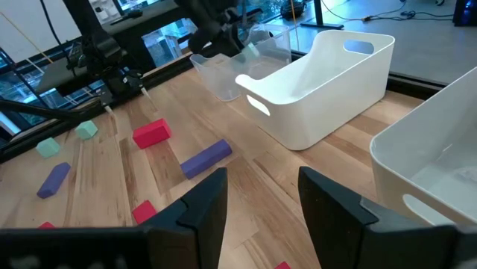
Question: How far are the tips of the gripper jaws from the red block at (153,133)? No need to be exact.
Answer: 37 centimeters

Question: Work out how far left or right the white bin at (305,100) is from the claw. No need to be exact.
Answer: 6 centimeters to the right

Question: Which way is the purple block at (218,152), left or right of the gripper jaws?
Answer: left

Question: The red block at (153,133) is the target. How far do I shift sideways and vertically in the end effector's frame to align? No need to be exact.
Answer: 18 centimeters to the left; 10 centimeters down

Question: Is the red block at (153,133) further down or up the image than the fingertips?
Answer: up

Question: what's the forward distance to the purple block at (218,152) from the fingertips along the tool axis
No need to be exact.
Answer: 23 centimeters

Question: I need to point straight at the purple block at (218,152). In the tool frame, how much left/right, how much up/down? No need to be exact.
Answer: 5 centimeters to the left; 9 centimeters down

